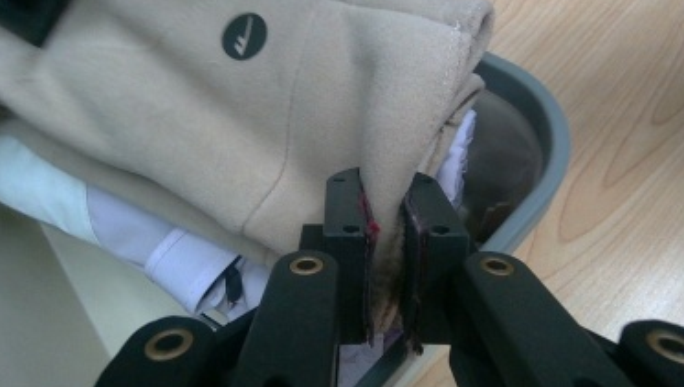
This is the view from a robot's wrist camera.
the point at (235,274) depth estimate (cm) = 11.2
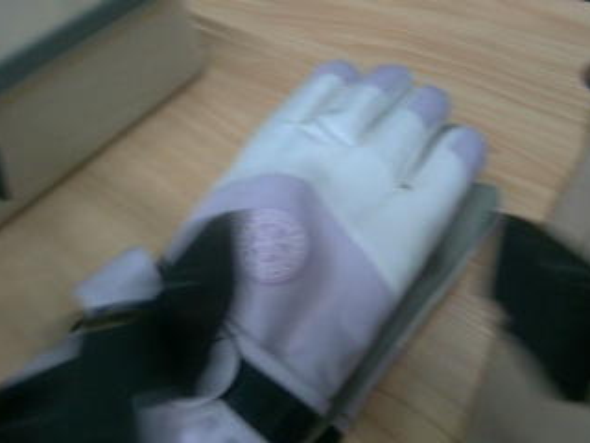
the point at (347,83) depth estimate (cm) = 21.1
